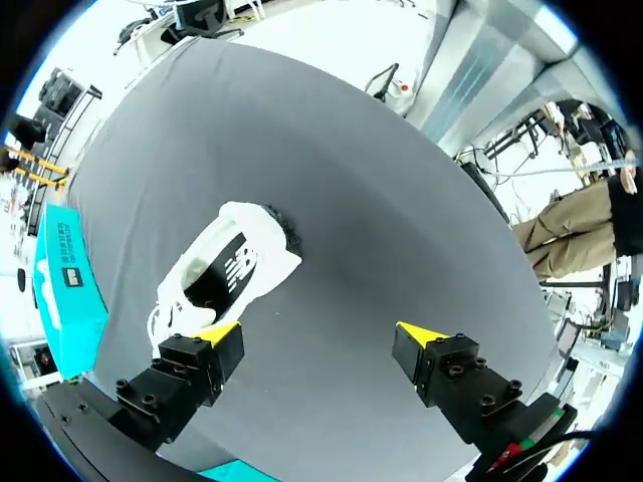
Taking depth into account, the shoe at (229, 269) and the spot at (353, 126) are 26.3 centimetres apart.
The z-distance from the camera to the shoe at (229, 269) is 22.3 centimetres.
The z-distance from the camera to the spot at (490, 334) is 24.5 centimetres.
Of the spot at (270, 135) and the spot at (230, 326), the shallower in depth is the spot at (230, 326).
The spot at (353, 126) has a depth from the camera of 28.0 centimetres.
